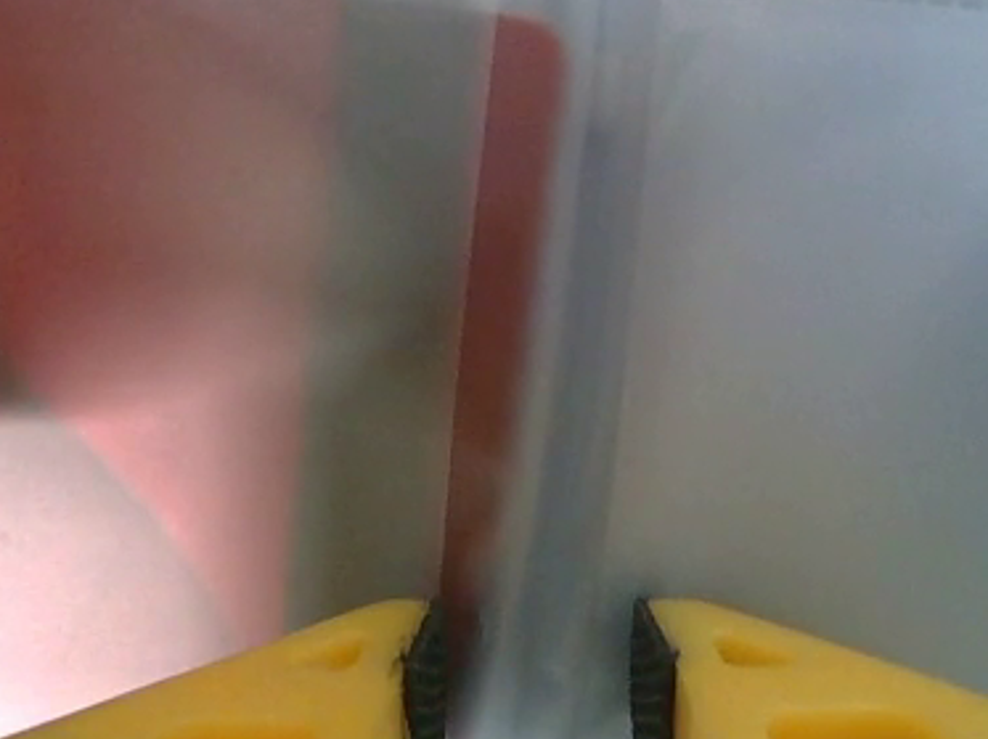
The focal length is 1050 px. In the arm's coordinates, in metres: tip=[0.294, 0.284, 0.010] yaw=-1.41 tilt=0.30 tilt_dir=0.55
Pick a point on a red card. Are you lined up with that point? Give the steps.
Red card: at (88, 218)
Going straight down, the gripper lands at: (545, 648)
Offset right in the image ~ -0.037 m
Offset up in the image ~ 0.040 m
Image right, in the arm's axes = (cos(yaw), sin(yaw)) = (cos(-1.41), sin(-1.41)) = (0.160, -0.987)
Image up, in the arm's axes = (-sin(yaw), cos(yaw)) = (0.987, 0.160)
Move = offset right * image right + offset up * image up = -0.037 * (0.160, -0.987) + 0.040 * (0.987, 0.160) = (0.034, 0.043) m
Target = tip + move = (0.294, 0.284) + (0.034, 0.043) = (0.328, 0.327) m
Distance to move = sqrt(0.034**2 + 0.043**2) = 0.055 m
Lined up (within 0.02 m)? 0.055 >= 0.02, so no
